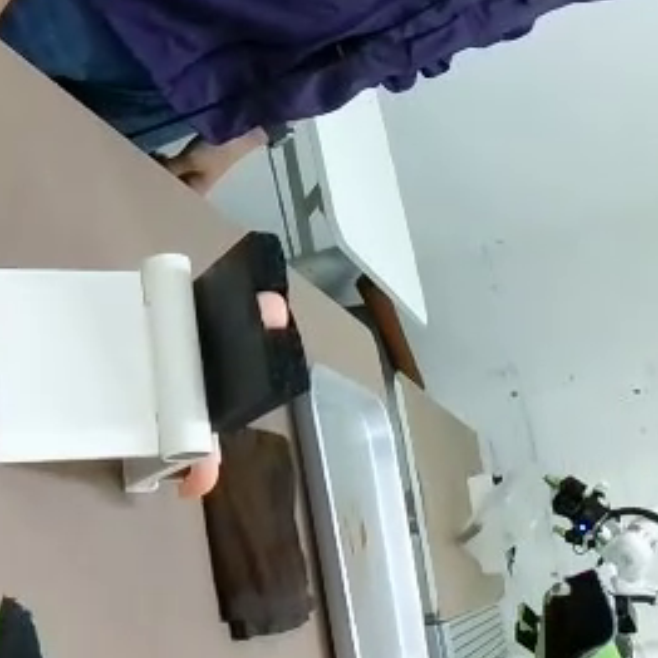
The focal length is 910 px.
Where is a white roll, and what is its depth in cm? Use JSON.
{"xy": [164, 277], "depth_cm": 47.3}
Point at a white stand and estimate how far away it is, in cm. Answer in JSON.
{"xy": [94, 352], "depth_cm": 46.2}
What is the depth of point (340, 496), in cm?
92.8
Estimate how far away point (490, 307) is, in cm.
385.9
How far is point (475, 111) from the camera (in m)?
3.028
